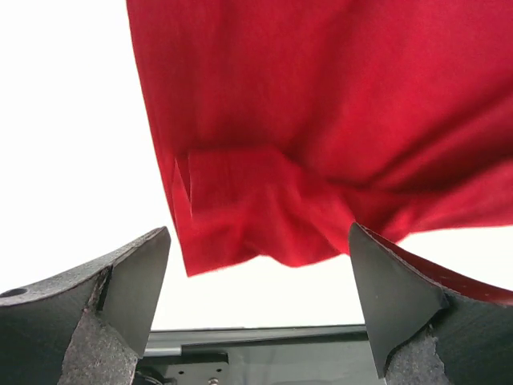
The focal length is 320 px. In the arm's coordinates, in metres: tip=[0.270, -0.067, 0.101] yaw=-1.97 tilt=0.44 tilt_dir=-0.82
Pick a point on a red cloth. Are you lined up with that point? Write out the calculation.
Red cloth: at (307, 118)
Going straight down, the gripper lands at: (235, 162)
Offset right in the image ≈ 0.053 m
Offset up in the image ≈ 0.029 m
Image right, in the arm's axes = (cos(yaw), sin(yaw)) = (cos(-1.97), sin(-1.97)) = (-0.389, -0.921)
Image up, in the arm's axes = (-sin(yaw), cos(yaw)) = (0.921, -0.389)
Move = offset right · image right + offset up · image up = 0.053 · (-0.389, -0.921) + 0.029 · (0.921, -0.389) = (0.006, -0.060) m
Target = tip + move = (0.270, -0.067) + (0.006, -0.060) = (0.276, -0.127) m
Distance to move = √(0.006² + (-0.060)²) = 0.060 m
Lined up (within 0.02 m)? 0.060 ≥ 0.02, so no
